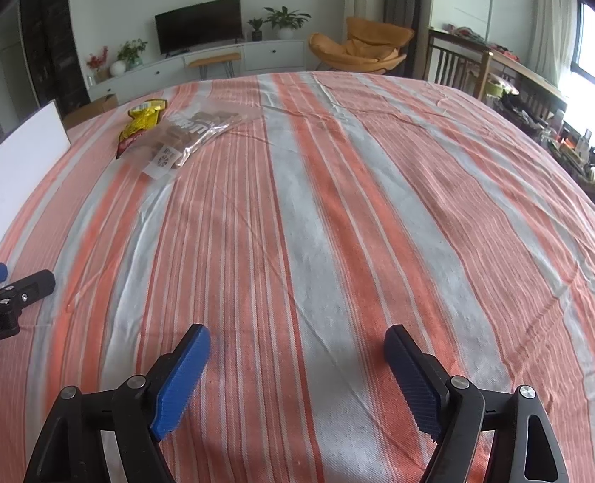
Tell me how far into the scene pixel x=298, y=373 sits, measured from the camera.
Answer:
About 4.2 in
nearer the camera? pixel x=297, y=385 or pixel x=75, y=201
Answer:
Pixel x=297, y=385
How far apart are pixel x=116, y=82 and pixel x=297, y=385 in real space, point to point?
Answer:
About 125.1 in
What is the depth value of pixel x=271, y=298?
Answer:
About 5.2 in
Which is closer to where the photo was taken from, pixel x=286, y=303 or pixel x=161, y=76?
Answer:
Pixel x=286, y=303
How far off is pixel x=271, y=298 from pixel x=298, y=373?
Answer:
About 1.6 in
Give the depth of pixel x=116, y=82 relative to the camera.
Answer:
About 75.3 in
